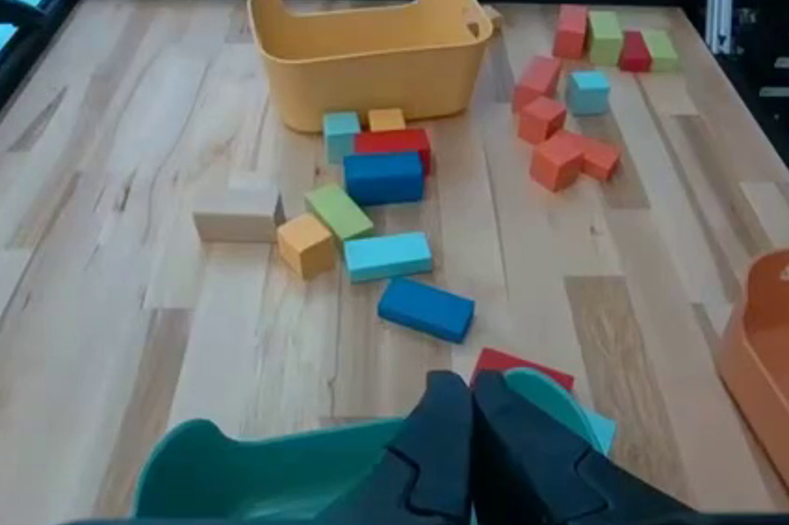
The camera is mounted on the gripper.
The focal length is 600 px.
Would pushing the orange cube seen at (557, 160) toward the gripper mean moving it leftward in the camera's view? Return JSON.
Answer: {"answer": "yes"}
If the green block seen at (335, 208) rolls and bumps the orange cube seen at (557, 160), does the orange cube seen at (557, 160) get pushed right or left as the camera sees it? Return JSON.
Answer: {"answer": "right"}
